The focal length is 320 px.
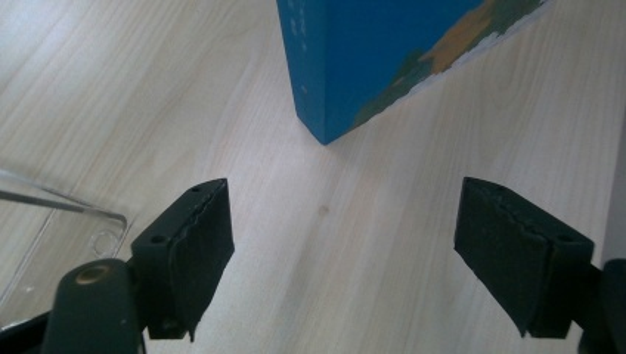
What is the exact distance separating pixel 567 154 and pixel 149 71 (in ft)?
0.866

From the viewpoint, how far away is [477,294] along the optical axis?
169 mm

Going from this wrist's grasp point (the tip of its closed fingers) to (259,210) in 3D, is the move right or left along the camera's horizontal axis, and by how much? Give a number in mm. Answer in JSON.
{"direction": "left", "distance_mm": 41}

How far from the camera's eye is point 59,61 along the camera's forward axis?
0.209 meters

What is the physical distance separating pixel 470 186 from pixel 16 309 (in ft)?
0.746

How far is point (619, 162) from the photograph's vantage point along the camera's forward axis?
189 mm

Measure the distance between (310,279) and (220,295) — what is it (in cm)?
4.9

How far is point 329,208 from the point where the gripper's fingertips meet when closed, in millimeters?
70

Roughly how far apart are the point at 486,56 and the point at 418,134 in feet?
0.241

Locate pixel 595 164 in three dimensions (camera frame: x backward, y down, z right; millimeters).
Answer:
(-187, -7, 167)

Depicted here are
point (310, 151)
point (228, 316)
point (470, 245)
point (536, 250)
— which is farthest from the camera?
point (310, 151)

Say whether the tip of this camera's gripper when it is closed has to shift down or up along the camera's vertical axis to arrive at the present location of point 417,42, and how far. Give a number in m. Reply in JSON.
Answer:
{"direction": "up", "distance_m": 0.067}

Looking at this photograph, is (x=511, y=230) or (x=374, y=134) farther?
(x=374, y=134)

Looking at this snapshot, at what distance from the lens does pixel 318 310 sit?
6.62 inches

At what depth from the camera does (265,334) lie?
0.166 m

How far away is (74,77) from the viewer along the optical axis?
0.676 feet

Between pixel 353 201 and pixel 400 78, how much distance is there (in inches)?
2.80

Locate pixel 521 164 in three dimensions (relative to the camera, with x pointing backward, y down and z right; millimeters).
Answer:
(-187, -7, 124)

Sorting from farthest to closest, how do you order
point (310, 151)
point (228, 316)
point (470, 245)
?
point (310, 151) → point (228, 316) → point (470, 245)

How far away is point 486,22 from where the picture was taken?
6.72 inches

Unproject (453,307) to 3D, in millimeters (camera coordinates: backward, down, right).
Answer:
(-167, 69, 75)

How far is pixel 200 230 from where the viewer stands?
0.078m

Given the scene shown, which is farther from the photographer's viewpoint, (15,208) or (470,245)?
(15,208)

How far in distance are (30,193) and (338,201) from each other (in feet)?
0.593

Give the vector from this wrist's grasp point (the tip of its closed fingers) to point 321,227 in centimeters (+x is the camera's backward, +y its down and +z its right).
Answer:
(-6.7, 2.2, -0.5)

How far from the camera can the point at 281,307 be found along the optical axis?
169 millimetres

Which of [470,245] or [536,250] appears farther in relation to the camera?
[470,245]
